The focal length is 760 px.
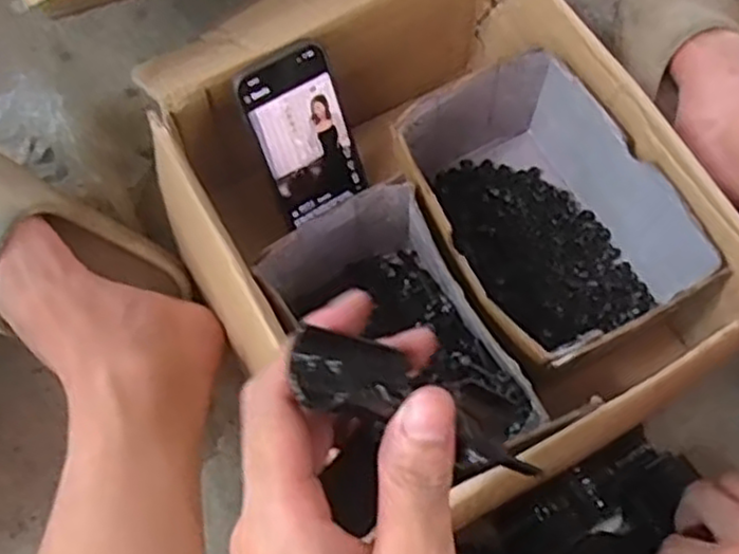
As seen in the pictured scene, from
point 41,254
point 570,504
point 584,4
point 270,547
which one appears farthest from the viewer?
point 584,4

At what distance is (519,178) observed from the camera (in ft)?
2.03

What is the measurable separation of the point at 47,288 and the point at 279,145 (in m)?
0.19

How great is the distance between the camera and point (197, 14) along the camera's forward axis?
718 millimetres

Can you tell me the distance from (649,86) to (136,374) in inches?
17.97

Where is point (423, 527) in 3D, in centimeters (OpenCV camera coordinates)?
(1.6, 7.3, 22.1)

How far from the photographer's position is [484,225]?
1.935ft

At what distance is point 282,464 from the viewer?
0.22 metres

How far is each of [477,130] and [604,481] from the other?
0.932 feet

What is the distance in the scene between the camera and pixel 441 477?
0.747 ft

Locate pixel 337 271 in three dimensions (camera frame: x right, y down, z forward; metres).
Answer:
(-0.025, -0.005, 0.594)

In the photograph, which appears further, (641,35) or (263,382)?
(641,35)

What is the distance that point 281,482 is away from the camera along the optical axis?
22.1 centimetres

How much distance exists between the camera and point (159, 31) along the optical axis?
2.259 ft

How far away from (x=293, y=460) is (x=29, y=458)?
39.0 centimetres

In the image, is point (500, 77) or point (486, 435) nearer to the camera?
point (486, 435)

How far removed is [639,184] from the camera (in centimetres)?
54.0

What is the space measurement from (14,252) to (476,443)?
1.041 feet

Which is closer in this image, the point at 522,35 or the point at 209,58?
the point at 209,58

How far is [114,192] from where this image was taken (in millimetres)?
566

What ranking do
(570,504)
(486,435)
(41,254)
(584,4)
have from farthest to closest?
(584,4) → (570,504) → (41,254) → (486,435)

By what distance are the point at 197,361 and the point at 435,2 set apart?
335 millimetres

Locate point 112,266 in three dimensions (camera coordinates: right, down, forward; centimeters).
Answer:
(-17.6, -0.7, 51.9)
